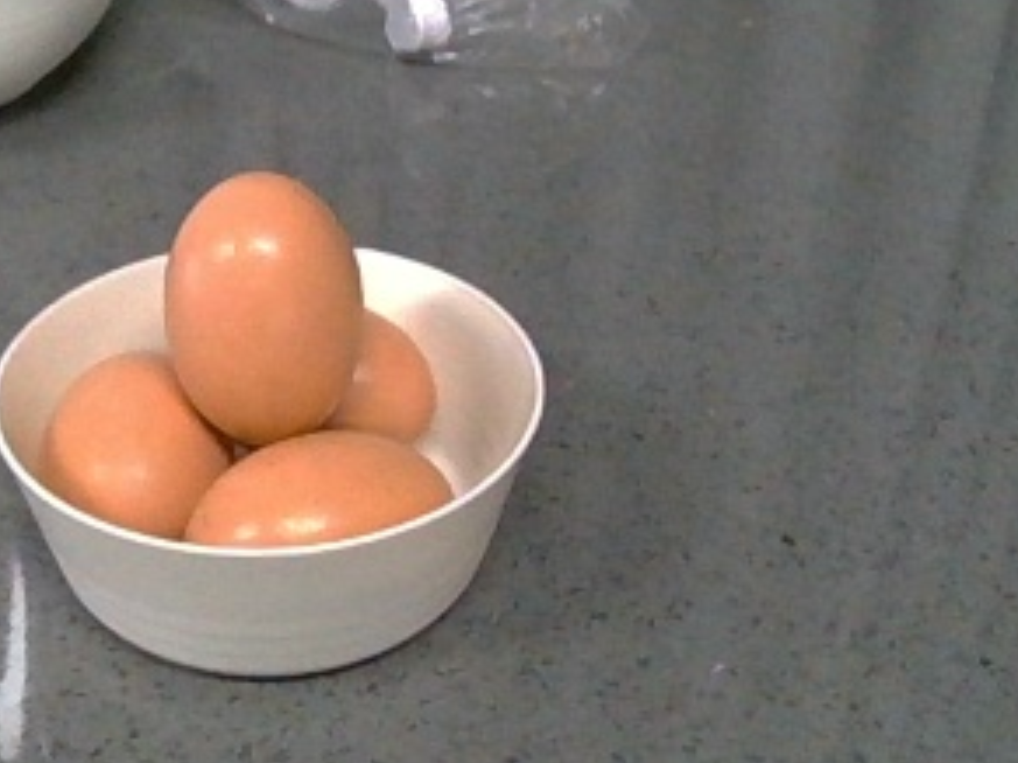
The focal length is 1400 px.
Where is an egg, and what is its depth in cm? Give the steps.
Location: (264, 274)
Opposite edges: (264, 173), (264, 442)
Apparent size = 442 - 173 = 269 px
Actual size: about 5.7 cm
Depth = focal length * actual size / apparent size = 1400 * 5.7 / 269 = 29.7 cm
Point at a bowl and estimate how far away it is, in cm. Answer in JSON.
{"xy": [341, 603], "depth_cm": 27.0}
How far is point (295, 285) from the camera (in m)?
0.285
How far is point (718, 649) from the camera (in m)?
0.297
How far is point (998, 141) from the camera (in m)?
0.529
